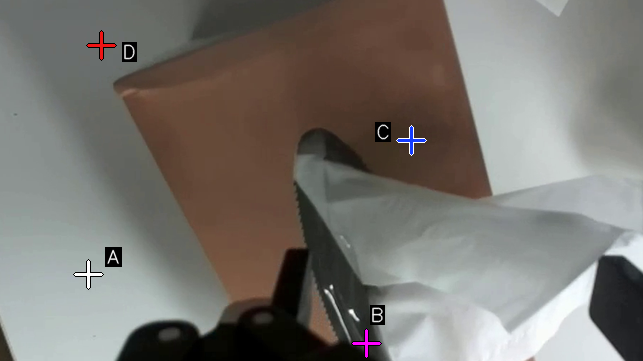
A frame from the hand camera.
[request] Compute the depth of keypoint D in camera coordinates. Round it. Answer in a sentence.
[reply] The depth of keypoint D is 30 cm.
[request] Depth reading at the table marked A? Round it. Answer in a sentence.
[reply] The range from the camera to the table marked A is 35 cm.
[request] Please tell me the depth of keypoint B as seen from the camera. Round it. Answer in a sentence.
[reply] Along the camera's viewing axis, keypoint B is 20 cm out.
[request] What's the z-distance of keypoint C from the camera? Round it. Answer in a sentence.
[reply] The distance between the camera and keypoint C comes out to 19 cm.
